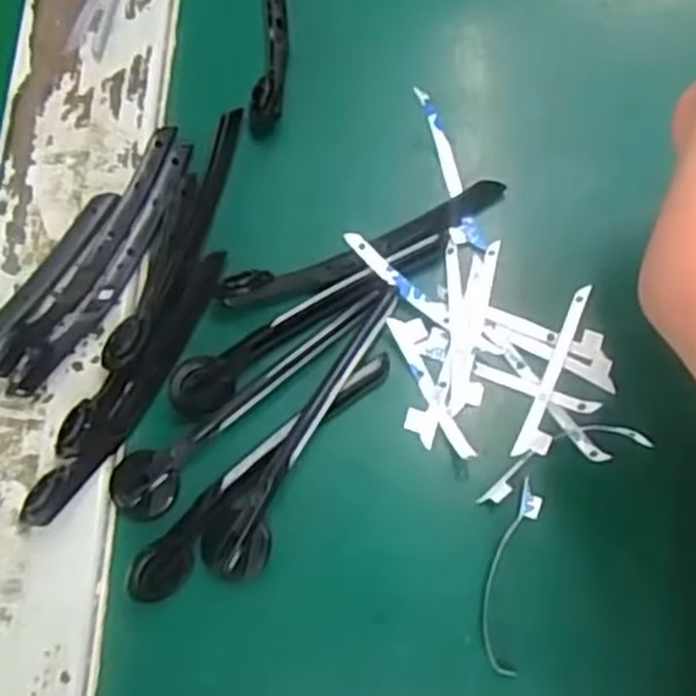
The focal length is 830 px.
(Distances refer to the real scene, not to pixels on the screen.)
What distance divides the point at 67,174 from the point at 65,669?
0.117 metres

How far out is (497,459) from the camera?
0.185 meters

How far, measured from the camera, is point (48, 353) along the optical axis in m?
0.192

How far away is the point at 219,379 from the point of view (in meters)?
0.191

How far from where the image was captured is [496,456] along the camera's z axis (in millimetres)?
186

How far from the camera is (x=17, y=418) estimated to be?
19.3 cm

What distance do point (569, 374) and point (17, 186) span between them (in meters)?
0.143

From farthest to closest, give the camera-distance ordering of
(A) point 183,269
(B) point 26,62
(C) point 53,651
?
(B) point 26,62
(A) point 183,269
(C) point 53,651

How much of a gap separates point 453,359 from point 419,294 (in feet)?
0.056

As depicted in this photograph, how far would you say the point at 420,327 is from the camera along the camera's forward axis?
190mm

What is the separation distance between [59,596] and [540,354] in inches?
4.66

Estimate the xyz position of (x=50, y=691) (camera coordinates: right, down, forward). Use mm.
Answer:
(-61, 71, 173)

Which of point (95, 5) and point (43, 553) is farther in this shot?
point (95, 5)

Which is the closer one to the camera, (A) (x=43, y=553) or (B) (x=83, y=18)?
(A) (x=43, y=553)

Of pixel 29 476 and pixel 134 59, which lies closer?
pixel 29 476

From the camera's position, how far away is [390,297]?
7.62 inches

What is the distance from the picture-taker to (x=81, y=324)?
0.641ft

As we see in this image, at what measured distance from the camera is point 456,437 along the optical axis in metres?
0.183

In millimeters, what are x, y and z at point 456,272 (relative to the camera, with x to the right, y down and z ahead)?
(26, -18, 197)

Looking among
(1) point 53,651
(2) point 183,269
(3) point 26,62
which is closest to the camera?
(1) point 53,651

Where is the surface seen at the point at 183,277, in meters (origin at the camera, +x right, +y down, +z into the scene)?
(-0.039, -0.017, 0.200)
